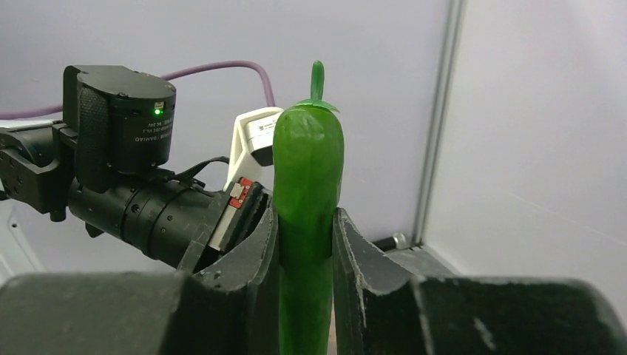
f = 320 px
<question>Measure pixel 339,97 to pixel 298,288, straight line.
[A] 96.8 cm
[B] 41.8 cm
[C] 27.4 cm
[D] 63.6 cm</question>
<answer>[D] 63.6 cm</answer>
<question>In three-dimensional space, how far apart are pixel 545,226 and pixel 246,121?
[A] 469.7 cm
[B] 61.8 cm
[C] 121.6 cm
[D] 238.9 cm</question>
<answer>[B] 61.8 cm</answer>
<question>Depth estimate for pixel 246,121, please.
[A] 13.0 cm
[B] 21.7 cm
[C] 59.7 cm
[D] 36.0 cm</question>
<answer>[B] 21.7 cm</answer>
